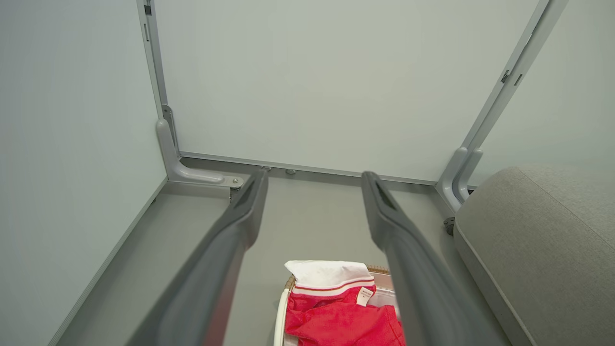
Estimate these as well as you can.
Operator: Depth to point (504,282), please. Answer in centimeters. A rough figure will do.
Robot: 49 centimeters
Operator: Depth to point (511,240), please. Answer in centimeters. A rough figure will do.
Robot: 49 centimeters
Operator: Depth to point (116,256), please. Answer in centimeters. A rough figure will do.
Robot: 54 centimeters
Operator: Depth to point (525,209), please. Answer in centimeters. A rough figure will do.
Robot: 48 centimeters
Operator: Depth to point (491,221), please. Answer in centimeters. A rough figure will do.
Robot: 54 centimeters
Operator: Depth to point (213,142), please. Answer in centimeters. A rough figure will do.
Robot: 76 centimeters
